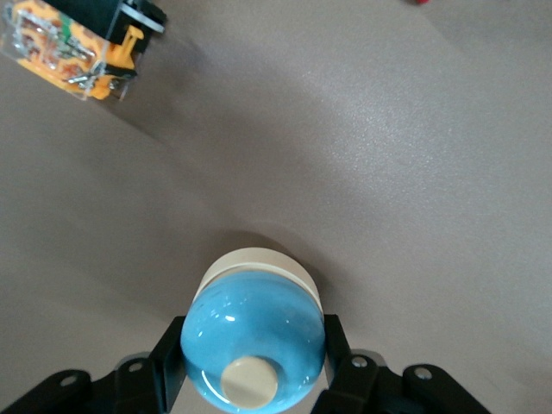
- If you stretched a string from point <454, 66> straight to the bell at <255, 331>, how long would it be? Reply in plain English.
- About 13.3 cm.
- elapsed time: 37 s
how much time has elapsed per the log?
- The elapsed time is 37 s.
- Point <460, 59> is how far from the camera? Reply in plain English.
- About 13.8 cm from the camera.
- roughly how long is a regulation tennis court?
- About 23.8 m
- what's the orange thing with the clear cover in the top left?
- It looks like a small storage case full of loose metal hardware.
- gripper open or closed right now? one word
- Closed
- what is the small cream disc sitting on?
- The small cream disc is on the shiny blue dome.
